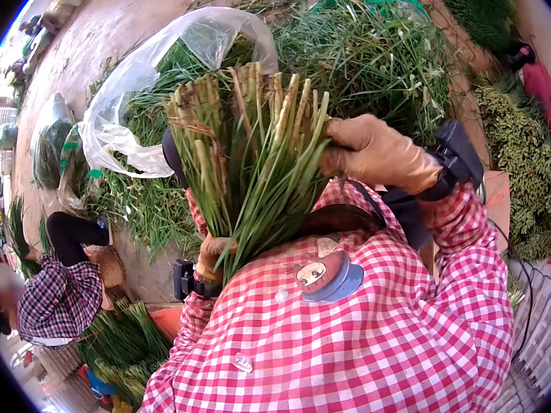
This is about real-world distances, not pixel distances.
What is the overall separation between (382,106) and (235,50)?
16.65 inches

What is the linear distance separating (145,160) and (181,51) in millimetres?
359

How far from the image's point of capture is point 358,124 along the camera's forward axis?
17.4cm

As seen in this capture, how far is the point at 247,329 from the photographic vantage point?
17.5cm

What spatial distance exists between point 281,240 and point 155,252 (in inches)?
33.42

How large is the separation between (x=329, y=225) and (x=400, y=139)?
0.541ft

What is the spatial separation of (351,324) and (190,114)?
0.254 metres

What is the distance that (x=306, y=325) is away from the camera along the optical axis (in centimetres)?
15.6

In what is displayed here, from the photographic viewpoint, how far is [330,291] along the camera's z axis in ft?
0.596

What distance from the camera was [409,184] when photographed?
0.577ft

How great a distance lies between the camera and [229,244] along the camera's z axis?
0.794 feet

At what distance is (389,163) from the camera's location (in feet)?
0.560

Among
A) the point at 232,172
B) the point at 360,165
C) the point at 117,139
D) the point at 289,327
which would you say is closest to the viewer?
the point at 289,327

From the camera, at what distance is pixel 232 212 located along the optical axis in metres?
0.255

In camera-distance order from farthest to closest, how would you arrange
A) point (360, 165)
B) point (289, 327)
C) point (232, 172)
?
point (232, 172) → point (360, 165) → point (289, 327)

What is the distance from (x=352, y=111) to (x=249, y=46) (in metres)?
0.333

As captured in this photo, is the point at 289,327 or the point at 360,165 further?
the point at 360,165

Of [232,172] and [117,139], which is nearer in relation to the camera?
[232,172]

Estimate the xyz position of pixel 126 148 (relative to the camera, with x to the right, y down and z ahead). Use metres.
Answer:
(-0.426, -0.158, 0.482)

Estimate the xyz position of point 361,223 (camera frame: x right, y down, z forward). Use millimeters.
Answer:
(130, 26, 304)

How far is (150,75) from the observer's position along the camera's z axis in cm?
47.8

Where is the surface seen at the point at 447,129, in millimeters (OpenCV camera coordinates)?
(169, -75, 149)
